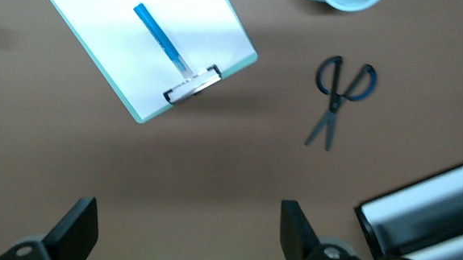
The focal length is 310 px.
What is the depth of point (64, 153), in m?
0.527
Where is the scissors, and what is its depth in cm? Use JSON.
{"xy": [327, 121], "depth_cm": 51.9}
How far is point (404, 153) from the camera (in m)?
0.545
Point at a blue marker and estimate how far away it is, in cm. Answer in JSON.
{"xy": [166, 45], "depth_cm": 45.9}
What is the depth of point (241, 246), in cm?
60.4
